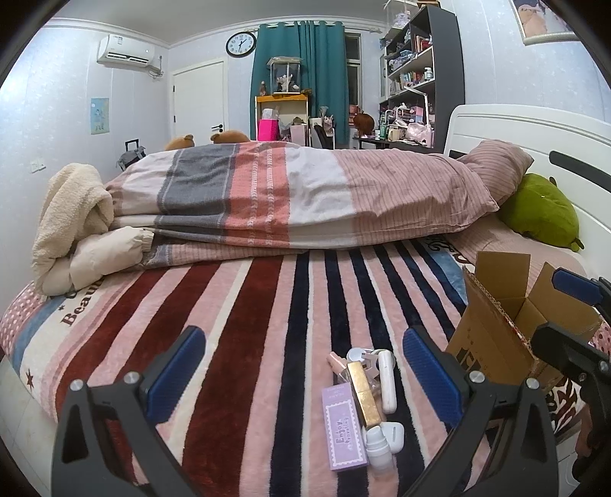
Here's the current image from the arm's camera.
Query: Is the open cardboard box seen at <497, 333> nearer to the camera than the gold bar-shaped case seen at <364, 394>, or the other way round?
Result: The open cardboard box.
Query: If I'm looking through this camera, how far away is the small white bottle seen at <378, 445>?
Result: Around 17 cm.
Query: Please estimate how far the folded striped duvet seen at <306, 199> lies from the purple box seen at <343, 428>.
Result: Around 50 cm.
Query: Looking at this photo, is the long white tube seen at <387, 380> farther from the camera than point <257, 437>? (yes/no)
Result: Yes.
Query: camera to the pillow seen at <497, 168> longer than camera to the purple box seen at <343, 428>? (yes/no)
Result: Yes.
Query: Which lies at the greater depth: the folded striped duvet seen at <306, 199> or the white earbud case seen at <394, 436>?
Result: The folded striped duvet.
